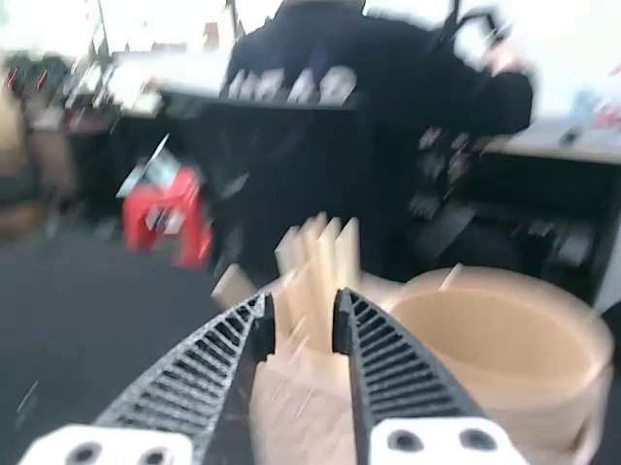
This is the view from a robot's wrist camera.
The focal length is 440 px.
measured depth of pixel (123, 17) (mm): 2222
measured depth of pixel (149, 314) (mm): 448
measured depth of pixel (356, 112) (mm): 682
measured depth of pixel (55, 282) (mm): 507
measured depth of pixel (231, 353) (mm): 103
